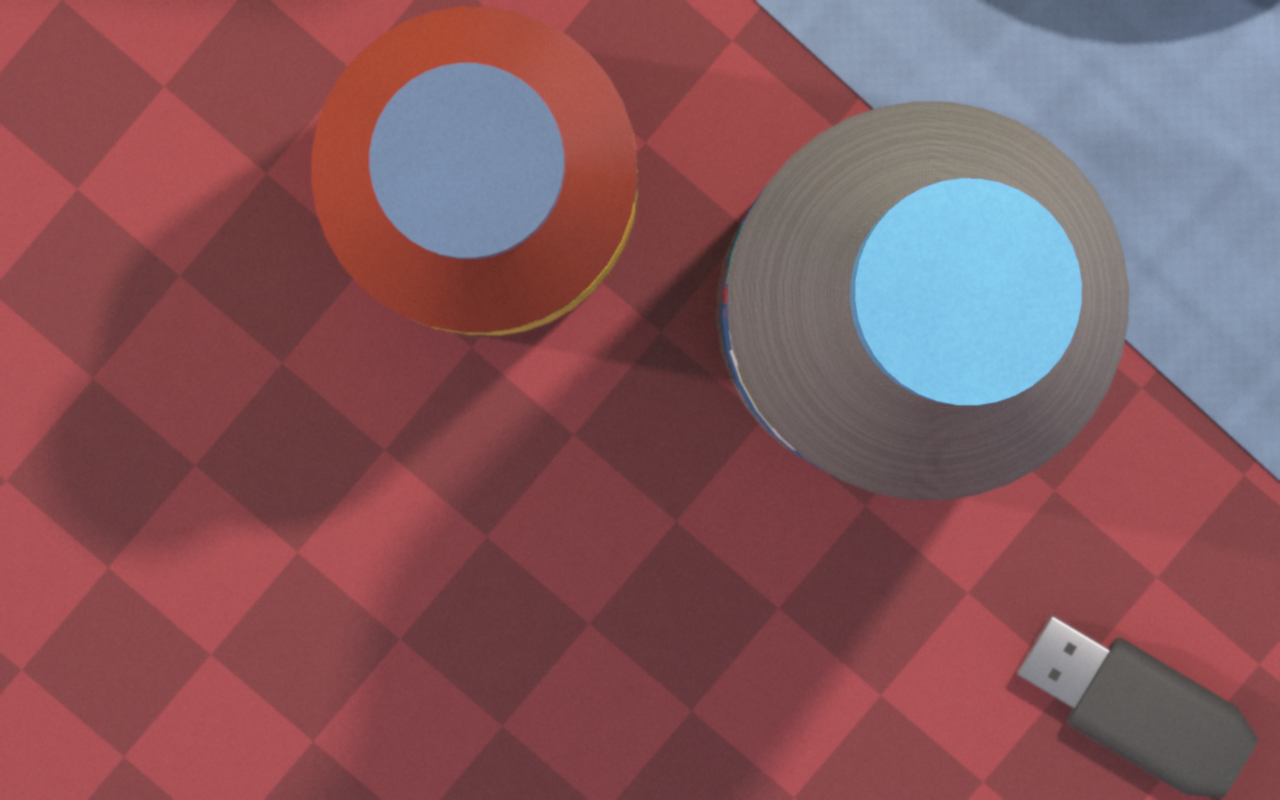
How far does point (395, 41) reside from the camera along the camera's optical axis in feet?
2.734

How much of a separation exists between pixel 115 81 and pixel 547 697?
0.436ft

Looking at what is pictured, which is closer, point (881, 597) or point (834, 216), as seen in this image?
point (834, 216)

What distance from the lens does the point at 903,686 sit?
92.0cm

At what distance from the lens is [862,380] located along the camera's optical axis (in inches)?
29.28

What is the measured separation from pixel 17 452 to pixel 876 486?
8.01 inches

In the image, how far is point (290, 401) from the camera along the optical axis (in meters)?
0.920

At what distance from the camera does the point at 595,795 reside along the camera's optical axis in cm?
92.1

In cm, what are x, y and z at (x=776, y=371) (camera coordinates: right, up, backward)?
(2.0, 0.4, -76.9)

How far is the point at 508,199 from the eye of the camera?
80.2 centimetres

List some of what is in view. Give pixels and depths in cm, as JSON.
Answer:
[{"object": "bottle", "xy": [475, 171], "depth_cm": 80.2}]

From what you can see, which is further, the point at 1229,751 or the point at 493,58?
the point at 1229,751

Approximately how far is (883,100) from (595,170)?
4.19 inches

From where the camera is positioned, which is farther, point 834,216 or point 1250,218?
point 1250,218

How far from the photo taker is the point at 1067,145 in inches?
36.17

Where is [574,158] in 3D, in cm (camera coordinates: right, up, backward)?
(-1.0, 3.8, -82.0)

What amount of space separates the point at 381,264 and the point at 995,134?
4.41 inches

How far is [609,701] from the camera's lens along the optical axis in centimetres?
92.0
